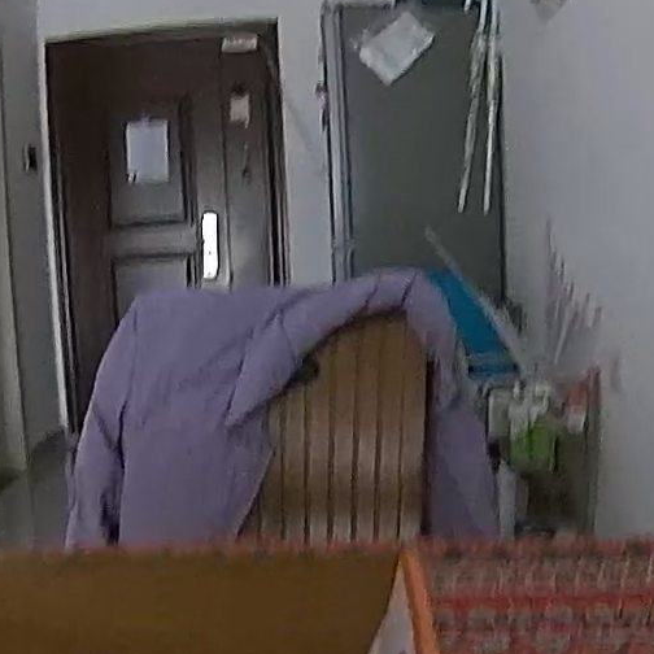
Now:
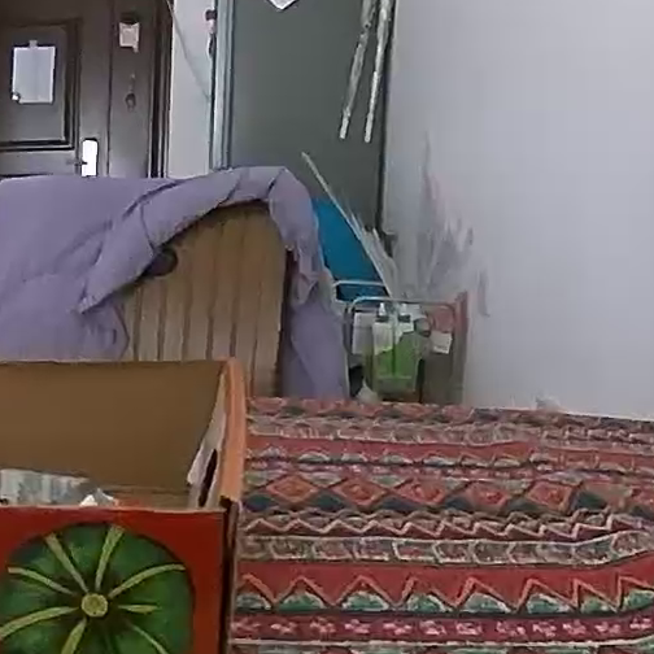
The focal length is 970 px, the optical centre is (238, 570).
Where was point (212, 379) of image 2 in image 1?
[388, 569]
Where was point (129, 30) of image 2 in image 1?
[239, 103]
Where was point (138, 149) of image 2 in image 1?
[258, 222]
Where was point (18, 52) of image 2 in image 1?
[131, 131]
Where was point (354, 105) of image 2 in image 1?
[471, 174]
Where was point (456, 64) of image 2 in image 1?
[569, 133]
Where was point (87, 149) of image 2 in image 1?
[207, 224]
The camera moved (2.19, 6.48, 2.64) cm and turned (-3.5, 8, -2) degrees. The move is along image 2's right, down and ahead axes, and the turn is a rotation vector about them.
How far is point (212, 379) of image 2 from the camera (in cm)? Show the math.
In image 1: (388, 569)
Lens distortion: small
Corrected for the turn = (388, 569) rotated by (3.5, -8, 2) degrees = (252, 513)
Shift in y = 513 - 379 = 134 px
Pixels from centre = 513 - 570 = -57 px
Depth = (focal length × move down - pixels from centre × move ahead) / shift = (970 × 6.48 - (-57) × 2.64) / 134 = (6285.6 - (-150.48)) / 134 = 6436.08 / 134 = 48.0 cm
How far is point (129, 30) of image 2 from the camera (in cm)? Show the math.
In image 1: (239, 103)
Lens distortion: too large to triangulate
Estimated depth ≈ 421.8 cm
